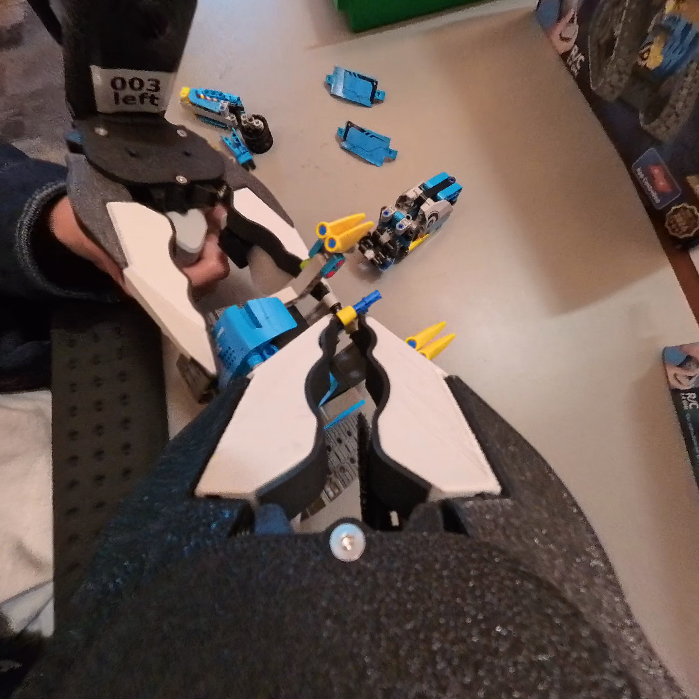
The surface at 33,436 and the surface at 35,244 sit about 19.1 centimeters from each other.
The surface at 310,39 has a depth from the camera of 36.3 centimeters.
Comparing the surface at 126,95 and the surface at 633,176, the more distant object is the surface at 633,176.
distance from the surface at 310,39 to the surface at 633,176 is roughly 39.3 centimeters
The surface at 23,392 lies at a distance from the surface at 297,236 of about 33.5 centimeters.
